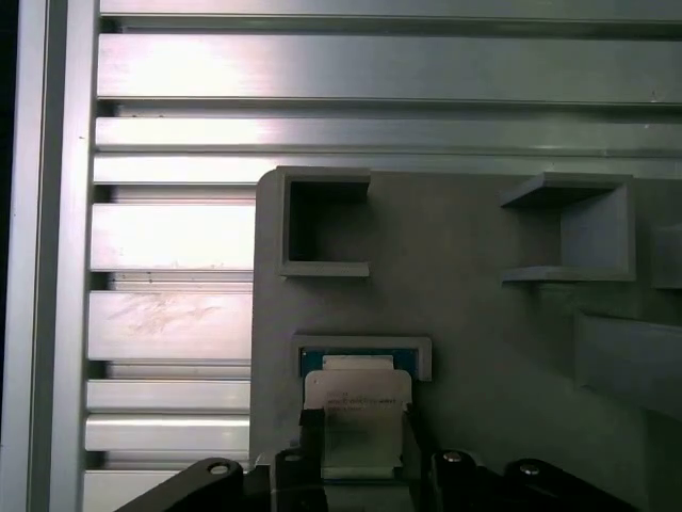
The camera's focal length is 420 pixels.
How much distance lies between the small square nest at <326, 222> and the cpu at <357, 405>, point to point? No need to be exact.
Around 3in.

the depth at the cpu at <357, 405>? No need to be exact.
Roughly 6in from the viewpoint.

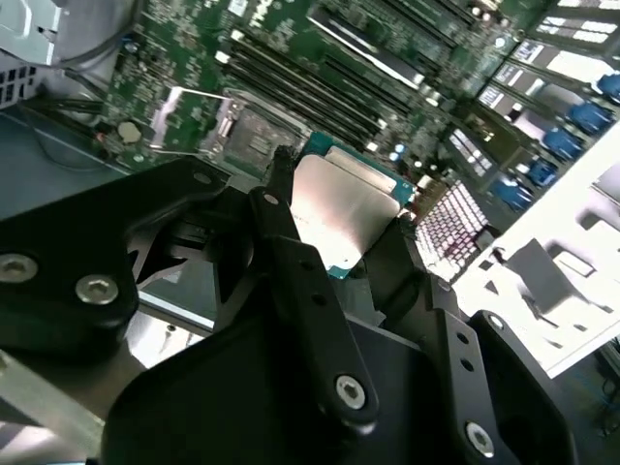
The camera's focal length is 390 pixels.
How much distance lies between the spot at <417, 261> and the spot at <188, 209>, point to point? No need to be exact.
Around 3in.

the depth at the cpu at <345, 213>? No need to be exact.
Roughly 6in from the viewpoint.

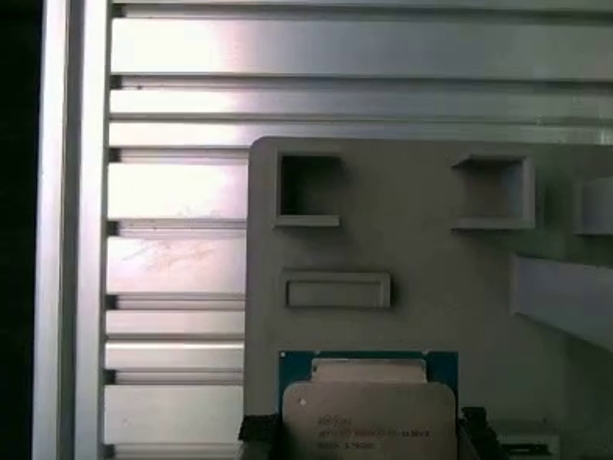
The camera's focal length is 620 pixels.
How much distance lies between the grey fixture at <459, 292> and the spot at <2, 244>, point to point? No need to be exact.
Around 42in.

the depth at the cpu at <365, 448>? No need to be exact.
Roughly 6in from the viewpoint.

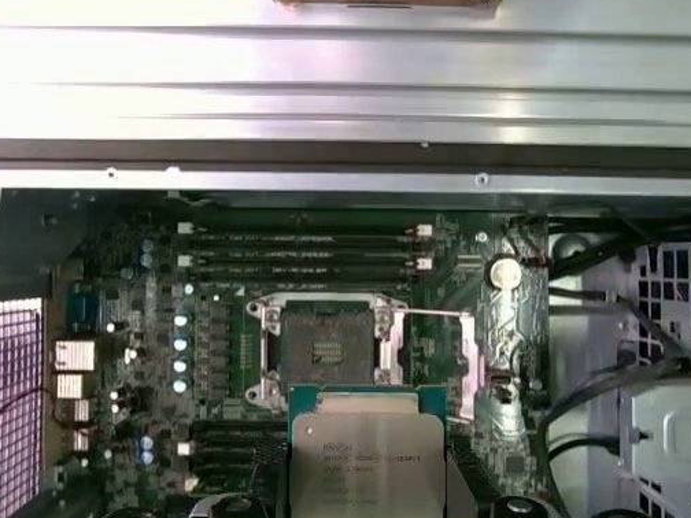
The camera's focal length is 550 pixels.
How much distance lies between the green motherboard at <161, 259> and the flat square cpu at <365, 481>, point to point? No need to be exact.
Around 9in.

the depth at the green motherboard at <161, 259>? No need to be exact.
Roughly 14in from the viewpoint.

